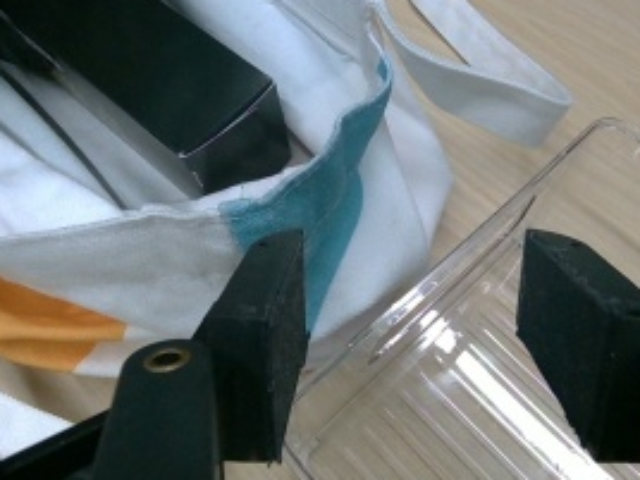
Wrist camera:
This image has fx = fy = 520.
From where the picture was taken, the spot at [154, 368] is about 7.0 centimetres away.
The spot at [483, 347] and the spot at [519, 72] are 15.1 centimetres apart.
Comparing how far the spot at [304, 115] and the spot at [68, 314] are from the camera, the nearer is the spot at [68, 314].
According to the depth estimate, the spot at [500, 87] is 19.3 centimetres from the camera.
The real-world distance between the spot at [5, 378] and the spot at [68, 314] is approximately 4.8 centimetres.
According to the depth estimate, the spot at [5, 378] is 20.5 centimetres from the camera.
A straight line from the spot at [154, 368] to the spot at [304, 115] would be 16.7 centimetres long.
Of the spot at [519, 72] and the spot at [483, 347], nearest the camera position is the spot at [483, 347].
